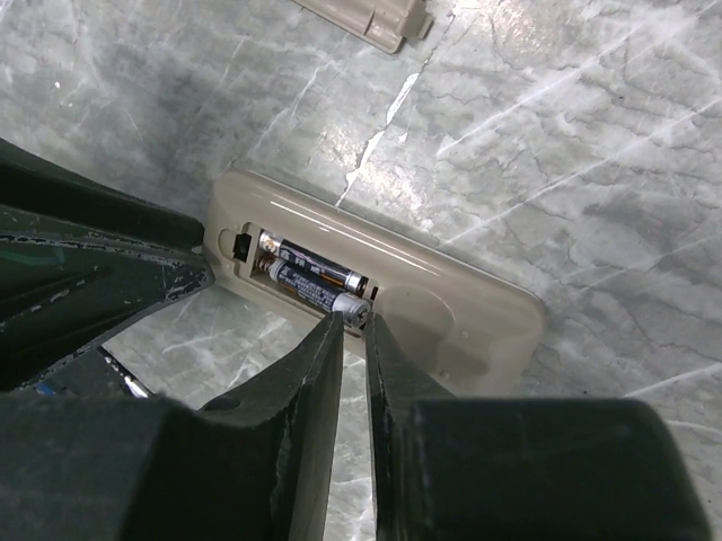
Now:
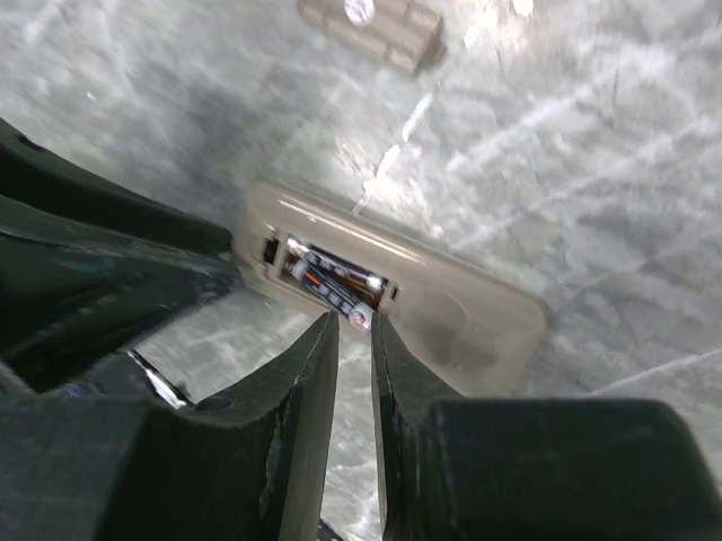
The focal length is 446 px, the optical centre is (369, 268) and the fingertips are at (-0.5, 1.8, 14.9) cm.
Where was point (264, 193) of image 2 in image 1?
[236, 185]
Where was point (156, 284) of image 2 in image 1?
[116, 279]
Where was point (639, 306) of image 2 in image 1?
[654, 307]
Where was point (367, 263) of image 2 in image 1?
[346, 260]
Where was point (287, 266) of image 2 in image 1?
[262, 264]
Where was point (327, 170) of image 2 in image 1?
[306, 159]
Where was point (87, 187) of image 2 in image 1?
[38, 175]
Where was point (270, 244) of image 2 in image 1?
[240, 239]
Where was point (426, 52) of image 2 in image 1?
[412, 25]
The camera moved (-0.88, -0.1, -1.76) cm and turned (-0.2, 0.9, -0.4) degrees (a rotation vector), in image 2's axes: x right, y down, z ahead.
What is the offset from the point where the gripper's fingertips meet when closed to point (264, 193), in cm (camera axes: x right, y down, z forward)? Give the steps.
Match in image 1: (236, 185)
Lens distortion: small
Without the rotation = (236, 185) rotated by (0.2, -0.9, 0.4) degrees = (229, 182)
Parallax in x = 229 - 264 = -35 px
Pixels from centre = 229 - 369 = -140 px
Depth = (focal length × move right - pixels from centre × move ahead) / parallax = (446 × (-0.88) - (-140) × (-1.76)) / (-35) = (-392.48 - 246.4) / (-35) = -638.88 / (-35) = 18.3 cm
Right of the camera = (x - centre x) × depth / focal length = (264 - 369) × 18.3 / 446 = -4.3 cm
Down from the camera = (y - centre y) × depth / focal length = (193 - 268) × 18.3 / 446 = -3.1 cm
Offset = (right, down, depth) - fingertips = (-4.3, -3.1, 18.3) - (-0.5, 1.8, 14.9) = (-3.8, -4.9, 3.4) cm
Between the fingers? no
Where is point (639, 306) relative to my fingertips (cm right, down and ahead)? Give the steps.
Match in image 1: (654, 307)
Lens distortion: small
Without the rotation = (654, 307) rotated by (0.2, -0.9, 0.4) degrees = (644, 307)
Parallax in x = 644 - 639 = 5 px, too small to triangulate
Depth by eye ≈ 16.1 cm
Right of the camera ≈ 9.9 cm
Down from the camera ≈ 1.4 cm
Offset = (right, down, depth) - fingertips = (9.9, 1.4, 16.1) - (-0.5, 1.8, 14.9) = (10.4, -0.4, 1.2) cm
Between the fingers? no
